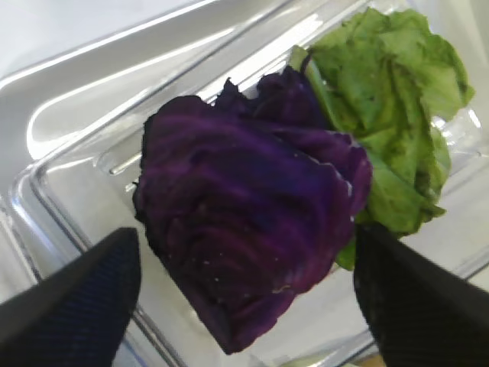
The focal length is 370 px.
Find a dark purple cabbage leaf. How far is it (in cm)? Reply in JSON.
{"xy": [248, 200], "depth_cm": 15.0}
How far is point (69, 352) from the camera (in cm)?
7.6
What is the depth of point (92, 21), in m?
0.175
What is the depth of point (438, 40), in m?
0.177
